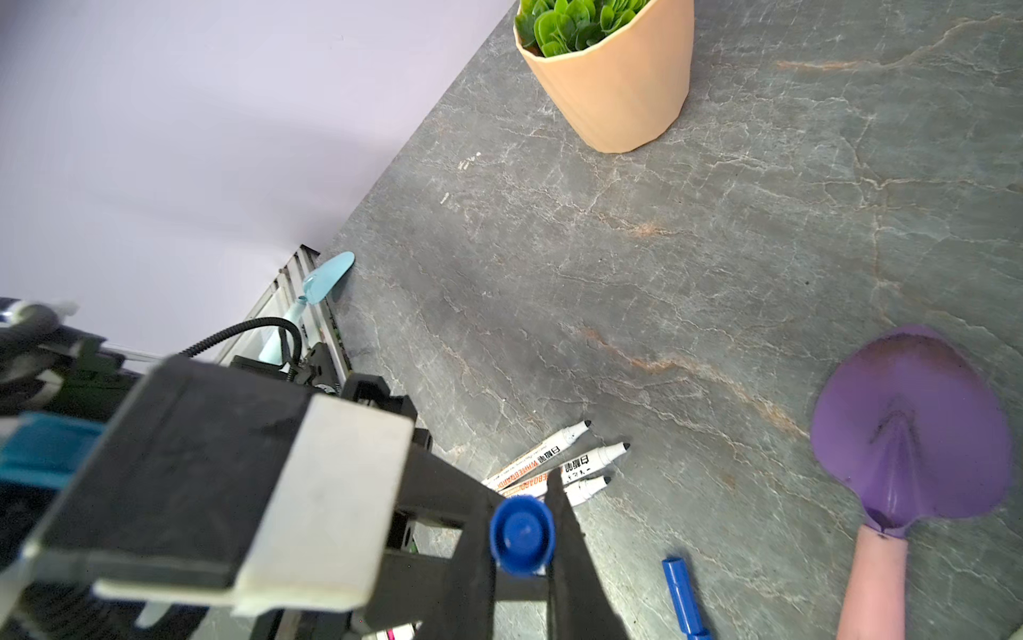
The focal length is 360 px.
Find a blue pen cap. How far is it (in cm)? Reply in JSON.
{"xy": [522, 535], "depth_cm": 6.9}
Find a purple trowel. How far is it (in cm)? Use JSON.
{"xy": [907, 432], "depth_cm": 18.1}
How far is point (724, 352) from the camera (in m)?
0.257
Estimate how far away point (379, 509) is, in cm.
6.5
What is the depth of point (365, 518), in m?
0.063
